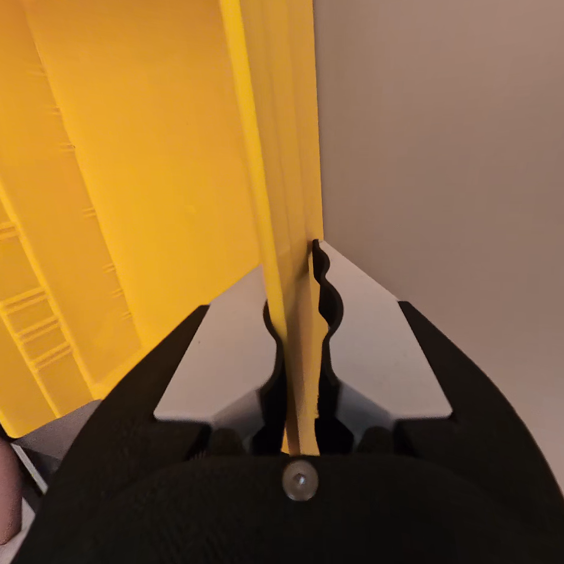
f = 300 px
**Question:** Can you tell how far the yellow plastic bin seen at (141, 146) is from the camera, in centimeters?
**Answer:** 19.7 centimeters

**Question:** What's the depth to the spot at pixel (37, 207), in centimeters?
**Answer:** 20.3 centimeters

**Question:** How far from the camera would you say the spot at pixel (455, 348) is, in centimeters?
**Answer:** 7.7 centimeters

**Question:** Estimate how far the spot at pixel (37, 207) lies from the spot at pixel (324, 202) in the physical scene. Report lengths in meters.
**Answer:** 0.183 meters

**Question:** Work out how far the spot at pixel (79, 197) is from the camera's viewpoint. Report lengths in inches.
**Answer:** 8.8 inches

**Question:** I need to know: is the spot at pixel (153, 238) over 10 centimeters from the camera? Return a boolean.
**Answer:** True

